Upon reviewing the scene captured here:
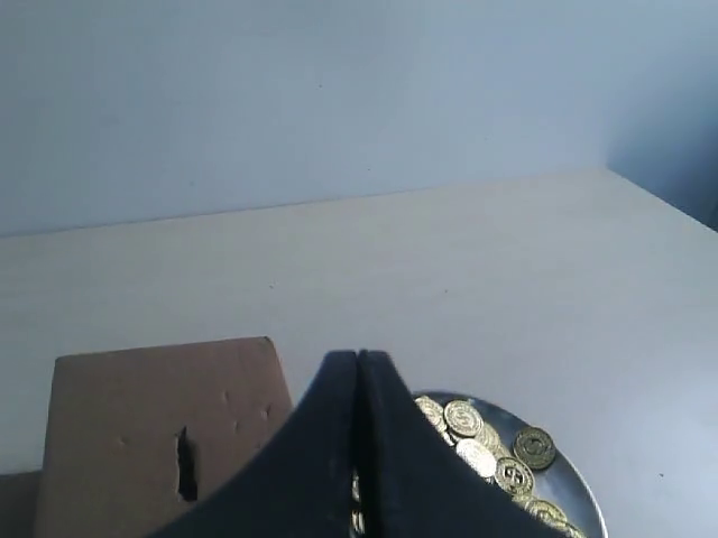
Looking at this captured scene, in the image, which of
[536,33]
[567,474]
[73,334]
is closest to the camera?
[567,474]

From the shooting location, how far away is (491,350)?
57.5 centimetres

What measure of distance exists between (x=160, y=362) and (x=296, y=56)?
39.1 centimetres

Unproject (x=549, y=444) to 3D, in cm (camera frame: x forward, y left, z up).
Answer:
(46.7, -16.1, -16.8)

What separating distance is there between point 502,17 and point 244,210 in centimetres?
41.3

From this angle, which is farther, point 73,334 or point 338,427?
point 73,334

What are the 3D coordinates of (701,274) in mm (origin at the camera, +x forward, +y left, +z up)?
(790, -488, -43)

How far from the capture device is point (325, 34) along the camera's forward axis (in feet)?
2.005

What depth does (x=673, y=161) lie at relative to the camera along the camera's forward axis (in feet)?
3.832

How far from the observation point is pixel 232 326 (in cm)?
53.5

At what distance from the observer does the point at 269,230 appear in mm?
684

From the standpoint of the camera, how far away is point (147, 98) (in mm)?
562

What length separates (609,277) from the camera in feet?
2.418

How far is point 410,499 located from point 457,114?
75.9cm

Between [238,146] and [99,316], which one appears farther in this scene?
[238,146]

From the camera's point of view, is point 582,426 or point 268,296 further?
point 268,296

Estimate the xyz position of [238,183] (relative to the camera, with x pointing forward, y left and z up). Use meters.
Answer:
(0.679, 0.146, 0.075)

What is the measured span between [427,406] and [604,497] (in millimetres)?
156

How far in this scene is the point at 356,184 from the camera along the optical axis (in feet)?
2.535

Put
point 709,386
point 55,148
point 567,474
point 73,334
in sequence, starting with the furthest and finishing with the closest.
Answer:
point 709,386 > point 55,148 > point 73,334 > point 567,474

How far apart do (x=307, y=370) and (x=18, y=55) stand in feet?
1.229

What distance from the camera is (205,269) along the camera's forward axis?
59.9cm
